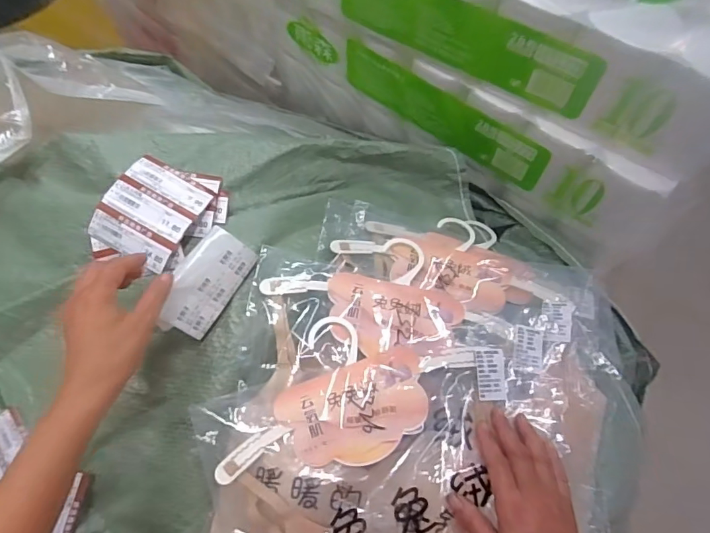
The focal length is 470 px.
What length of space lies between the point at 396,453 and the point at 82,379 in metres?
0.277

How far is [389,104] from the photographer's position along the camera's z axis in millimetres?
758

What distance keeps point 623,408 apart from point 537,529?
21.2cm

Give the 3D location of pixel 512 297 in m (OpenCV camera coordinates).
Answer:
(0.184, 0.037, 0.553)

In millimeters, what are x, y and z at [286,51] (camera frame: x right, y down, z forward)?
(-122, -382, 845)

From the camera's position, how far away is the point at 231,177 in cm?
54.9

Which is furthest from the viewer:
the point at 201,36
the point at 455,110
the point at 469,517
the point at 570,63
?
the point at 201,36

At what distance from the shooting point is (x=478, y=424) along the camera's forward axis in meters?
0.459

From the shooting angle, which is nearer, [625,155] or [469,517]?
[469,517]

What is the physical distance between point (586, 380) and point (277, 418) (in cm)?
33.0

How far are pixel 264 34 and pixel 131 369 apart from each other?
695mm

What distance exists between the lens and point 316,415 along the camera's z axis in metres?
0.456

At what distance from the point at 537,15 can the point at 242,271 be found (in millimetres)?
423

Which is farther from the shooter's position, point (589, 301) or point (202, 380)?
point (589, 301)

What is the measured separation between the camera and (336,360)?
47.8 cm

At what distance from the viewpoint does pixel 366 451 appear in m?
0.445

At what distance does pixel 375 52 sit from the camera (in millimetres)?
692

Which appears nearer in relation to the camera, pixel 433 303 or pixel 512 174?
pixel 433 303

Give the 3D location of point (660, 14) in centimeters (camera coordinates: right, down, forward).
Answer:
(32.9, -27.1, 50.9)

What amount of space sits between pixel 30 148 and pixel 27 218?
8.4 cm

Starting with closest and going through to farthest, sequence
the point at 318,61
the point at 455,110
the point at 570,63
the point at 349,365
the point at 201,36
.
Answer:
the point at 349,365 → the point at 570,63 → the point at 455,110 → the point at 318,61 → the point at 201,36

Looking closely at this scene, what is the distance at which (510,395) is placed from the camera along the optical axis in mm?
479

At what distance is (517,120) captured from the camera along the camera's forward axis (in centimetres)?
61.8
